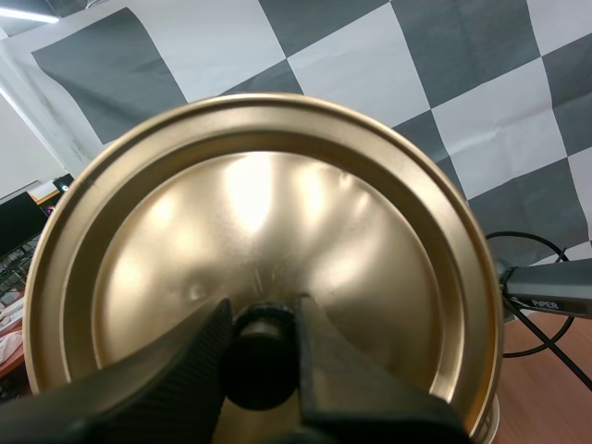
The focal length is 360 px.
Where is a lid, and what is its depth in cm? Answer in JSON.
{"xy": [245, 198], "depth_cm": 15.0}
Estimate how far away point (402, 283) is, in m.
0.152
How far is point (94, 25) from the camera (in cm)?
49.6
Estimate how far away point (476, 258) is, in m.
0.145
